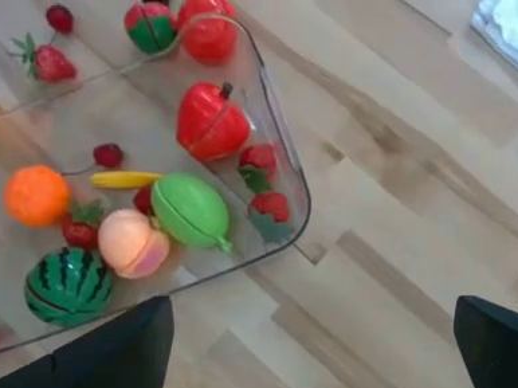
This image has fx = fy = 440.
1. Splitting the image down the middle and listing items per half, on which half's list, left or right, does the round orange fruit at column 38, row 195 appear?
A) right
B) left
B
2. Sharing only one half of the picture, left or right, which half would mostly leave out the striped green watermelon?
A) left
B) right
B
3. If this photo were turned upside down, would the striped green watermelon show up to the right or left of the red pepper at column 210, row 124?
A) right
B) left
A
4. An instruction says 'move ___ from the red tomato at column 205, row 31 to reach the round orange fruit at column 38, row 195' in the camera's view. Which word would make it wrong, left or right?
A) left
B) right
B
